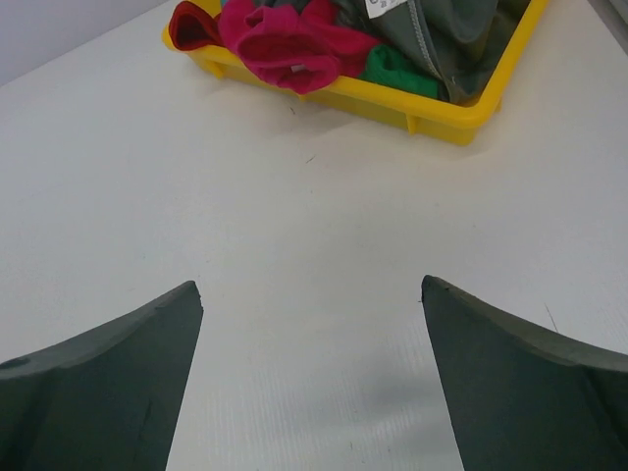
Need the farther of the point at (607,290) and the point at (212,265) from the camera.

The point at (212,265)

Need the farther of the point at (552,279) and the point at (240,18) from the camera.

The point at (240,18)

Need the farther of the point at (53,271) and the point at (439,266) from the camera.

The point at (53,271)

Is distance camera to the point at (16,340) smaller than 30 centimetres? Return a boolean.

False

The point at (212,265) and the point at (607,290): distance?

About 32.4 centimetres

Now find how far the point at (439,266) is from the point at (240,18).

About 29.2 centimetres

